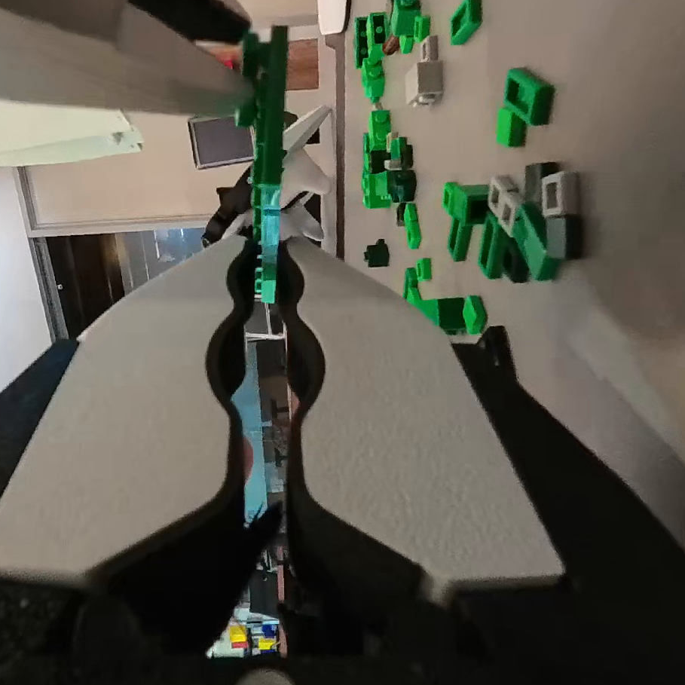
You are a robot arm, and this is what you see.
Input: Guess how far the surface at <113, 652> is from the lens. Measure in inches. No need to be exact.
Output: I'd say 2 inches.
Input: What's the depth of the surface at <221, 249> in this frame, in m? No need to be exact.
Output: The depth is 0.12 metres.
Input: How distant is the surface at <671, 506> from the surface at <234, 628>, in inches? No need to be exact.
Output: Around 204 inches, point to point.
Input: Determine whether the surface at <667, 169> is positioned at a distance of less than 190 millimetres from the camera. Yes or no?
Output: Yes.
